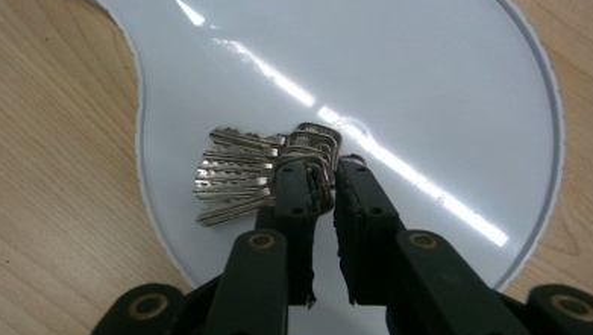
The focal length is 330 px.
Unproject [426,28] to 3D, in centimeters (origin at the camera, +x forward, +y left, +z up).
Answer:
(13.3, -5.3, 5.6)

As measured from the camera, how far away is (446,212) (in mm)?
133

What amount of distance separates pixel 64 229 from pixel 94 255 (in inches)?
0.71

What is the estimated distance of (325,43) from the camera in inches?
5.26

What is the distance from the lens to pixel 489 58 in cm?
13.3

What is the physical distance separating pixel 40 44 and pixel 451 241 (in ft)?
0.65

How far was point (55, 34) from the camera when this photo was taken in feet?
0.48

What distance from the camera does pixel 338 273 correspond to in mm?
133

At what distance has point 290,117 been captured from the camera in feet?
0.44

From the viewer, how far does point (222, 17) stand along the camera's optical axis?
0.438 ft

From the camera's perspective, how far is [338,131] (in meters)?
0.13

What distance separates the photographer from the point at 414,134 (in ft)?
0.44

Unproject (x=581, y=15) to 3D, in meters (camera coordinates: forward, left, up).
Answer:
(0.142, -0.122, 0.065)

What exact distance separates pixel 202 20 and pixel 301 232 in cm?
10.3

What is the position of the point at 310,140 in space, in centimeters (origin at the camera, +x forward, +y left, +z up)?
(12.2, -0.5, 1.0)

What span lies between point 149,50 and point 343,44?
0.258ft

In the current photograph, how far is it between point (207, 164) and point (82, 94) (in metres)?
0.07

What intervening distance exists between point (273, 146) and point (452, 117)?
7.3cm
